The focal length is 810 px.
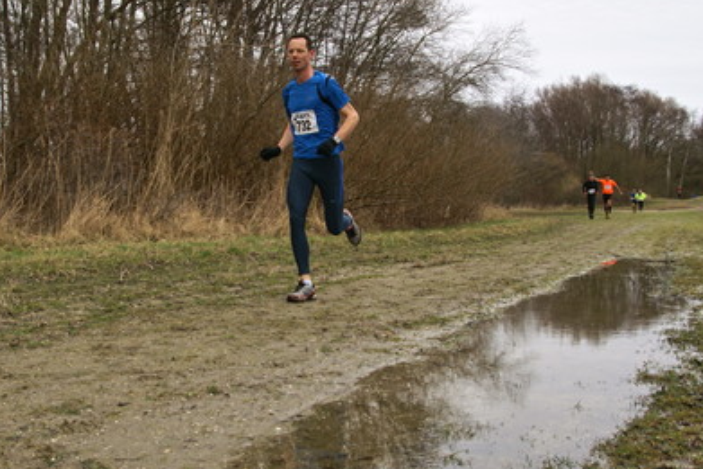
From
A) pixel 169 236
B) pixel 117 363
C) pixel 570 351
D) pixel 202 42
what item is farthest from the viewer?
pixel 202 42

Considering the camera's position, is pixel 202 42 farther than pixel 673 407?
Yes

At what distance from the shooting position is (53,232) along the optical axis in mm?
11174

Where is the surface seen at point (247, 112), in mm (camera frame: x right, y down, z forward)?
(-2000, -2339, 15383)

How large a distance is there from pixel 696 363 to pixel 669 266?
6.21m

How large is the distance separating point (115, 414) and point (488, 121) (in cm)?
3400

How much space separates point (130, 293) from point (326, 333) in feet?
7.47

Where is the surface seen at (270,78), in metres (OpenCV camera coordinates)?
(-1.61, -3.09, 15.95)

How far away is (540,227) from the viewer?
26036mm

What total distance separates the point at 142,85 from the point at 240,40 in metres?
3.29

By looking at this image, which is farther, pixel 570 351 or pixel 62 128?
pixel 62 128

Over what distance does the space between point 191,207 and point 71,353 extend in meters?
9.33

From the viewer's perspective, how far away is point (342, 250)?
1198 centimetres

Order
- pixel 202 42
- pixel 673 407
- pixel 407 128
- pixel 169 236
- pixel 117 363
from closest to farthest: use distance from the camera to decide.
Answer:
pixel 673 407 → pixel 117 363 → pixel 169 236 → pixel 202 42 → pixel 407 128

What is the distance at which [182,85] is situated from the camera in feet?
47.1

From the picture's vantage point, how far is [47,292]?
21.4ft

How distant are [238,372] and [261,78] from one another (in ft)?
41.2

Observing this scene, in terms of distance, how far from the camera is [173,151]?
45.9 feet

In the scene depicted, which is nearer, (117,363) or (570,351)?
(117,363)

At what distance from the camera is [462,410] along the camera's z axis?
3335mm

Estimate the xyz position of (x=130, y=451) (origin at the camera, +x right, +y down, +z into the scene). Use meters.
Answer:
(-0.75, 0.74, 2.68)

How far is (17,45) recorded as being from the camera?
1529 cm

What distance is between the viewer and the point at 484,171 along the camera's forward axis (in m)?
28.2
